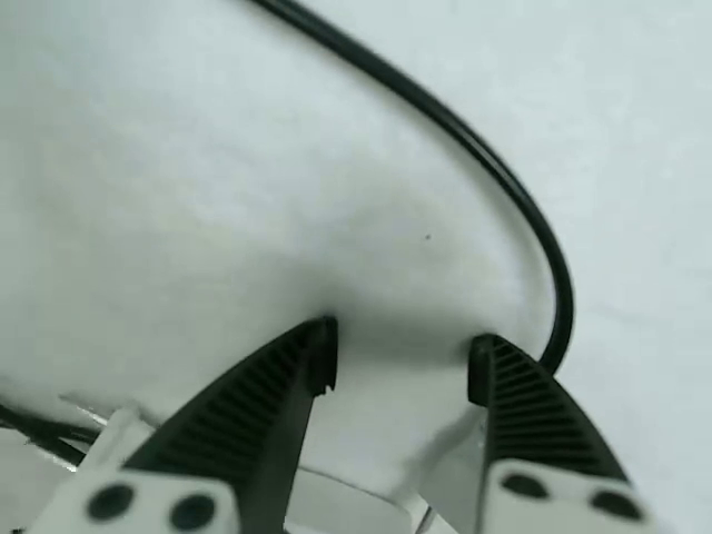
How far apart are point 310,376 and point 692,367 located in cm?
12.1

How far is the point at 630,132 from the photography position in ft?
0.384

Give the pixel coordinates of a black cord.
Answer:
(491, 167)

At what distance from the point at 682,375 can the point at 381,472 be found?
0.112 metres

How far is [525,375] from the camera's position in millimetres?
112

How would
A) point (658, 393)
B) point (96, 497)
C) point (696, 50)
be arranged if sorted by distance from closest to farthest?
1. point (96, 497)
2. point (696, 50)
3. point (658, 393)

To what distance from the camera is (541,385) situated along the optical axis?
108 mm

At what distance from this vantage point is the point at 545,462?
8.5 centimetres

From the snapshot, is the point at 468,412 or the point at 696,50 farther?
the point at 468,412

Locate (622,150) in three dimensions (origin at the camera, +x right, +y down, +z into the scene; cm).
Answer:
(6.4, -2.6, 11.9)

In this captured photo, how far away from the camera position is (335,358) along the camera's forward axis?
0.441 ft

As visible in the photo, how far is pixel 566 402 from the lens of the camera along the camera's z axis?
0.101 m

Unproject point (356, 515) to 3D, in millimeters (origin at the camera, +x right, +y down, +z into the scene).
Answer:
(3, 103, 205)

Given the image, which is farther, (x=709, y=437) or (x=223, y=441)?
(x=709, y=437)

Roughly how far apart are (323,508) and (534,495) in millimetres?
146

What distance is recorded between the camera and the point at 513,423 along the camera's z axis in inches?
3.81

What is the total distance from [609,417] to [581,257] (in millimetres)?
69

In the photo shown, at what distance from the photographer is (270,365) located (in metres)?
0.110
